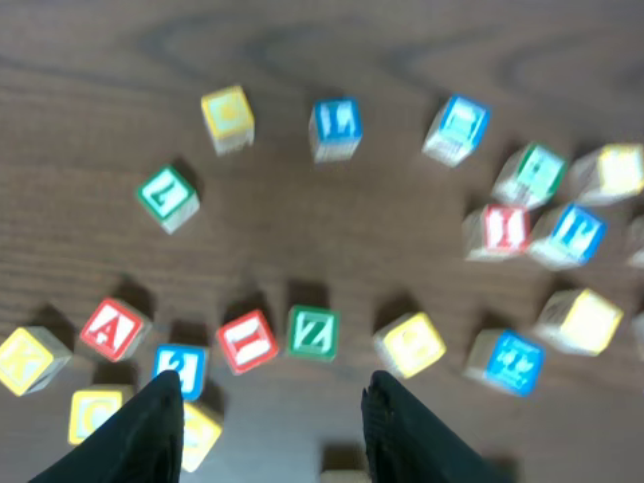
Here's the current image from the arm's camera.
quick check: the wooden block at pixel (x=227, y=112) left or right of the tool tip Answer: Pretty sure it's left.
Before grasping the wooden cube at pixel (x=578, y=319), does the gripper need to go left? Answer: Nope.
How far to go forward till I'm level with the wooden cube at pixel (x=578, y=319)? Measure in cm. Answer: About 16.4 centimeters, forward only.
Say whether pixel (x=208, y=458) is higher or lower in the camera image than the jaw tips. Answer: In the camera image, pixel (x=208, y=458) appears lower than the jaw tips.
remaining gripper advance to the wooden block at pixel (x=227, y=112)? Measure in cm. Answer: Close to 24.1 centimeters.
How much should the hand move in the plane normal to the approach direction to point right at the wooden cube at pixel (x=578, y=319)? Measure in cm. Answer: Move the gripper 20.5 centimeters to the right and 10.0 centimeters down.
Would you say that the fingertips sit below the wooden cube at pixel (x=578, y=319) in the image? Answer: Yep.
